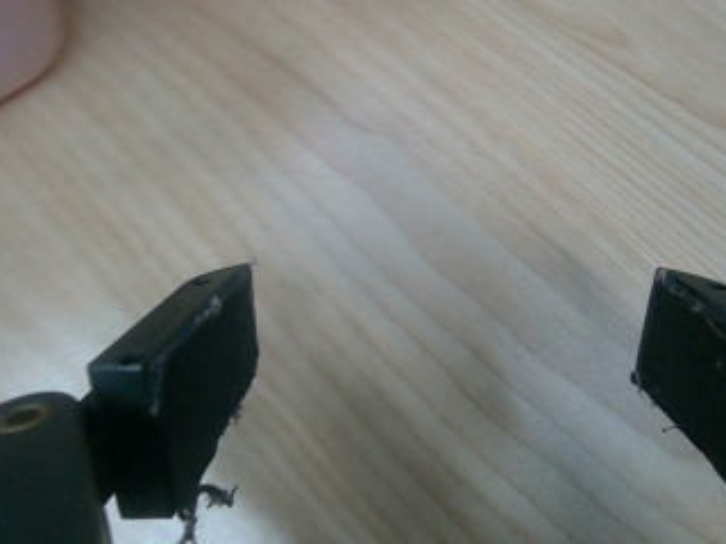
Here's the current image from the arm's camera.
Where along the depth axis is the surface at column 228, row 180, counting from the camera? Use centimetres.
14 cm.

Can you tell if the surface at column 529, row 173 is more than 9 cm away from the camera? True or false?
True.

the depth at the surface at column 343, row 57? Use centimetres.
16 cm.

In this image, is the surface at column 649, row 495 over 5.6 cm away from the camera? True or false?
True.

